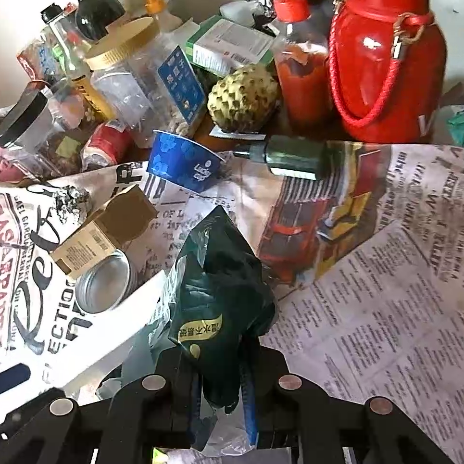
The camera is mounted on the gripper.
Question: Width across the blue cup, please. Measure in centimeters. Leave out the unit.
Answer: 4.2

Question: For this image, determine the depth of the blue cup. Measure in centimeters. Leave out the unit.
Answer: 25.5

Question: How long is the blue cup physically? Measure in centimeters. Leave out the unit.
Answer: 7.0

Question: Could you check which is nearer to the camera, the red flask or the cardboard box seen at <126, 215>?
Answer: red flask

